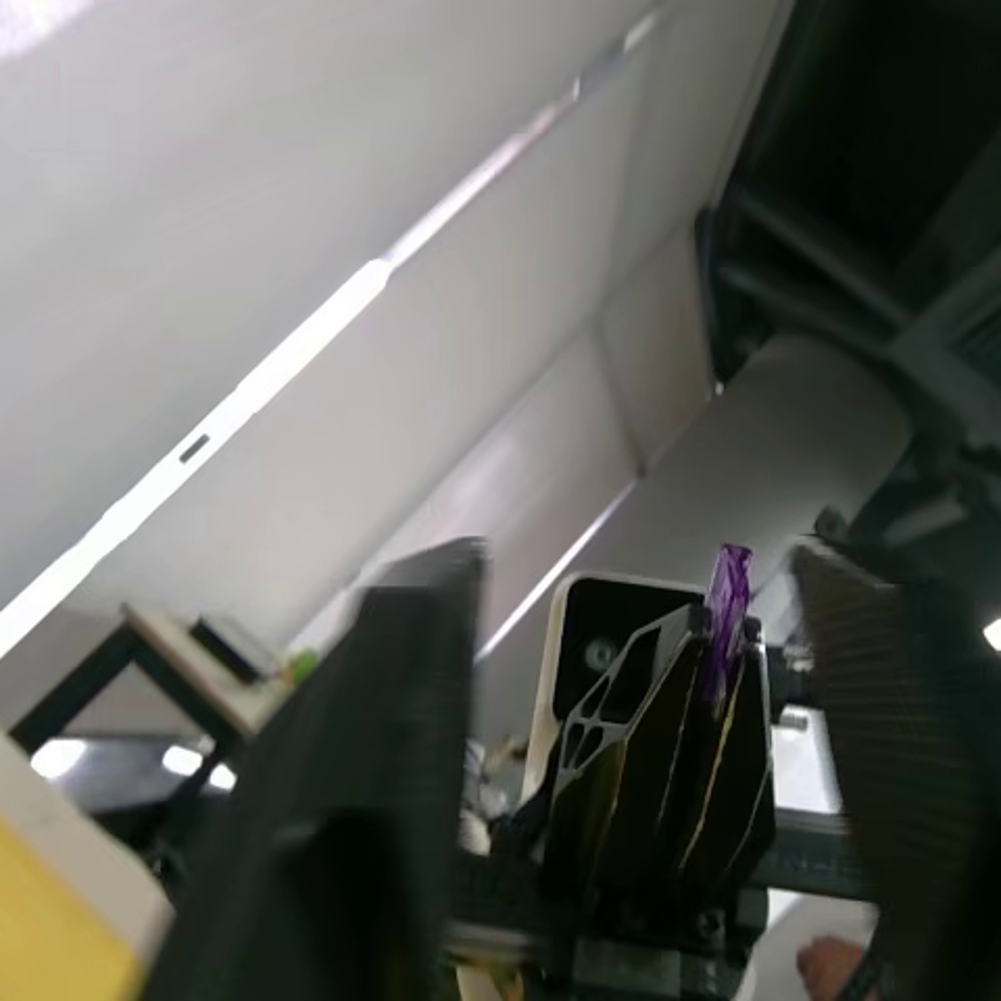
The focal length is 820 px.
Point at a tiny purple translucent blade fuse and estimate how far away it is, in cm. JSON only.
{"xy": [730, 589], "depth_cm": 9.7}
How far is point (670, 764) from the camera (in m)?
0.104
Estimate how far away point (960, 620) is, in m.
0.075
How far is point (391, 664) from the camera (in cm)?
7.0
